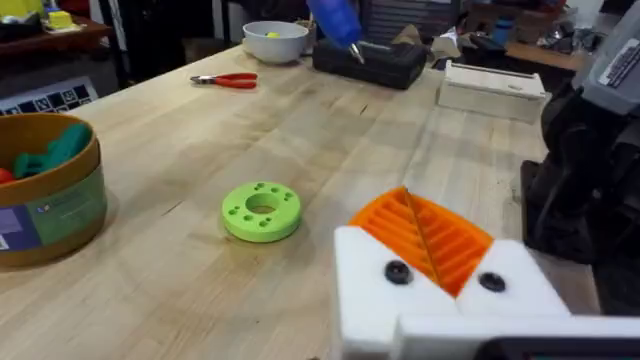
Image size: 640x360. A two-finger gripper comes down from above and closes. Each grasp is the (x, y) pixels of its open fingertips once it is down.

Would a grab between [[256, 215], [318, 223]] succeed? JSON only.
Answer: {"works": true}

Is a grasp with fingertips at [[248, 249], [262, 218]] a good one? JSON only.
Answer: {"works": true}

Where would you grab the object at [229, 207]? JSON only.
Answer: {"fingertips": [[244, 258], [264, 210]]}

